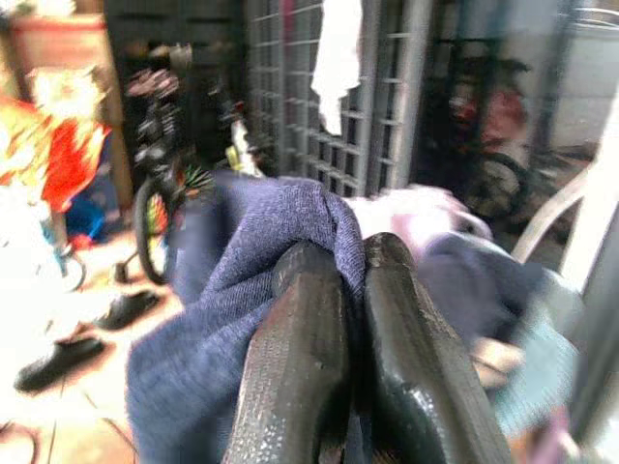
Prompt: The navy cloth located at x=233, y=280 — depth?
[1] 5 centimetres
[2] 10 centimetres
[3] 2 centimetres
[4] 20 centimetres
Response: [2]

Prompt: Camera-to-point x=425, y=326 range?
[1] 20 centimetres
[2] 14 centimetres
[3] 9 centimetres
[4] 6 centimetres
Response: [4]

Prompt: Pick the nearer of point x=404, y=328 and point x=414, y=103.
[1] point x=404, y=328
[2] point x=414, y=103
Response: [1]

